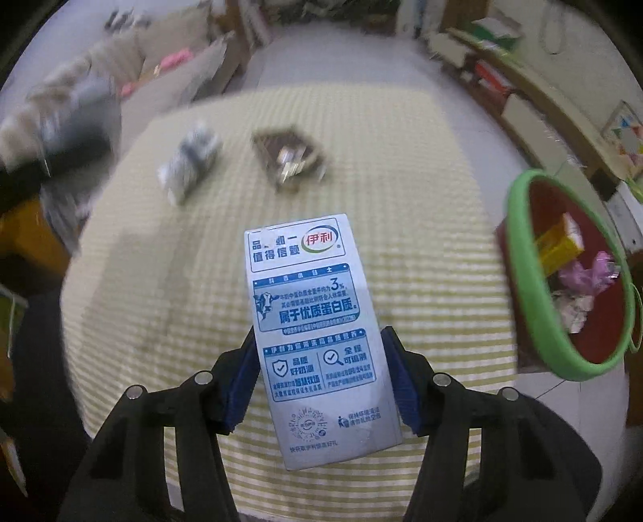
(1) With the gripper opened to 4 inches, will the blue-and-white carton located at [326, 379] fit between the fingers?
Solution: Yes.
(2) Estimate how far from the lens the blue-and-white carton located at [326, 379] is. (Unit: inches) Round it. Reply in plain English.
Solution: Somewhere near 3 inches.
